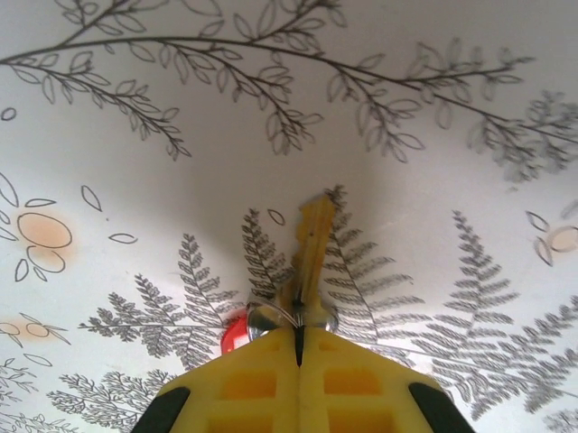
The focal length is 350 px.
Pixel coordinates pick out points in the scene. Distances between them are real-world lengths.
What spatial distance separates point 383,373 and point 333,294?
0.03m

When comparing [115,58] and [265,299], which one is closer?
[115,58]

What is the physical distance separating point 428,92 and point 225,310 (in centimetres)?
7.6

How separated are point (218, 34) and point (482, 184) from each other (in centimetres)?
6.1

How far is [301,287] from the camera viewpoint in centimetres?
9.2

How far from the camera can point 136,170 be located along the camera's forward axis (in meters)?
0.08

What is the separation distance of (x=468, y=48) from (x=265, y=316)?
0.255 ft

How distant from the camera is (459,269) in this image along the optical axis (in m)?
0.09

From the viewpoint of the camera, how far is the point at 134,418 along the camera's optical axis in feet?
0.46

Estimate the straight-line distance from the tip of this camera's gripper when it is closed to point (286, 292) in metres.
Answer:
0.01

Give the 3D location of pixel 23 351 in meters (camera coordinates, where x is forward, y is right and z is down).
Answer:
(0.116, -0.090, 0.045)

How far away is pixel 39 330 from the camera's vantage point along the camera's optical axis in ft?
0.36

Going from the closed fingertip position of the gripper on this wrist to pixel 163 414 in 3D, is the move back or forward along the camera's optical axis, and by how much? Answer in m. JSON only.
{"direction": "back", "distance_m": 0.038}

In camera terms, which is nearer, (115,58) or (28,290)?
(115,58)

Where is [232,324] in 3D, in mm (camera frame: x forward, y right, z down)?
(104, -18, 32)

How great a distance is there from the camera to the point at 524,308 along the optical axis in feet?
0.32

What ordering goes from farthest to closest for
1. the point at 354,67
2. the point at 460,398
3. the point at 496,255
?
the point at 460,398 > the point at 496,255 > the point at 354,67

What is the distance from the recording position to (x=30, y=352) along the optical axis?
0.381ft

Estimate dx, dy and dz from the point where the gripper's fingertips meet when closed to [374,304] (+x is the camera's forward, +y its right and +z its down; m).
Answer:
(0.003, 0.021, -0.010)

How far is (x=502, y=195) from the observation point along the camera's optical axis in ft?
0.25

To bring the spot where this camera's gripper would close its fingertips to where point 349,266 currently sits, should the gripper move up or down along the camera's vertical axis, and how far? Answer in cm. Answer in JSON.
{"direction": "up", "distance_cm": 2.2}

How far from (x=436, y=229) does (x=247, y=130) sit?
1.91 inches

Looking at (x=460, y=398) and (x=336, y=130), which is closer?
(x=336, y=130)

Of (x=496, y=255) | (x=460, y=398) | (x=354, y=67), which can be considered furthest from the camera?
(x=460, y=398)

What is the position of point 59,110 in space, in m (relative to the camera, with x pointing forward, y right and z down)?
(0.069, -0.046, -0.021)

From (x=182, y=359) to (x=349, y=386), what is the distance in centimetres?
6.6

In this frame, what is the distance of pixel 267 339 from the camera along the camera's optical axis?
8.3cm
